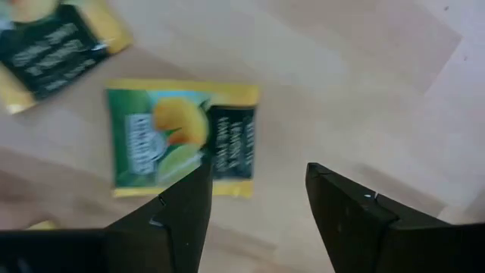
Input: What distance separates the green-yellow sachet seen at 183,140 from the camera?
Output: approximately 5.1 inches
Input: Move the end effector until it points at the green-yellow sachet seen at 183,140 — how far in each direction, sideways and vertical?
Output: 1.6 inches left, 0.3 inches up
